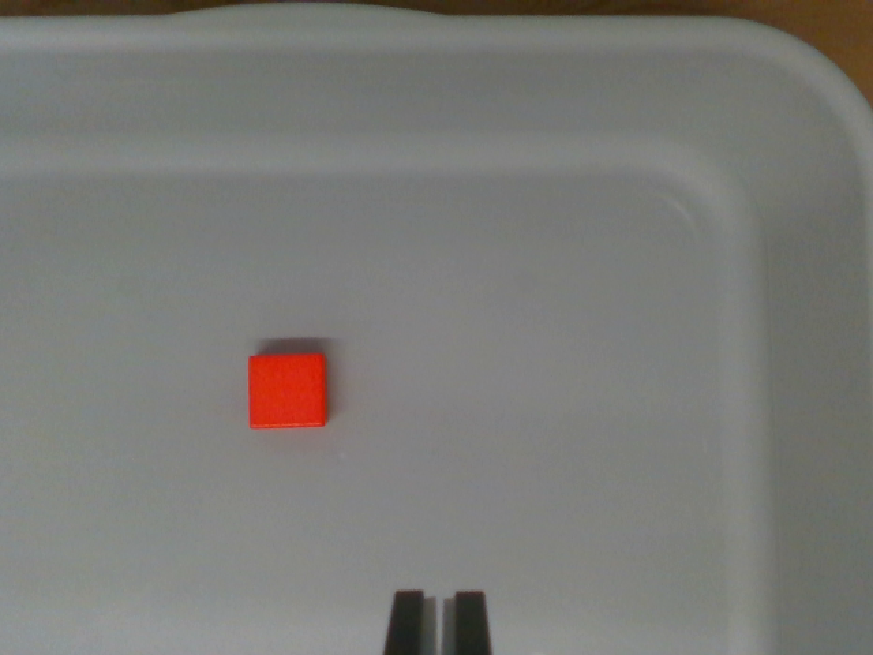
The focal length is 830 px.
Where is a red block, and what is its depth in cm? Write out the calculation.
Position in the image: (287, 382)
Edge pixels: (248, 392), (325, 390)
Size in pixels = sqrt((325 - 248)**2 + (392 - 390)**2) = 77 px
Actual size ~ 4.5 cm
Depth = focal length * actual size / size in pixels = 830 * 4.5 / 77 = 48.5 cm
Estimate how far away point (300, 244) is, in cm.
52.2
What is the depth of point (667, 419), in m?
0.528
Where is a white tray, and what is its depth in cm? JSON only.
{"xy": [565, 244], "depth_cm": 53.0}
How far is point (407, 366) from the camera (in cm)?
52.3
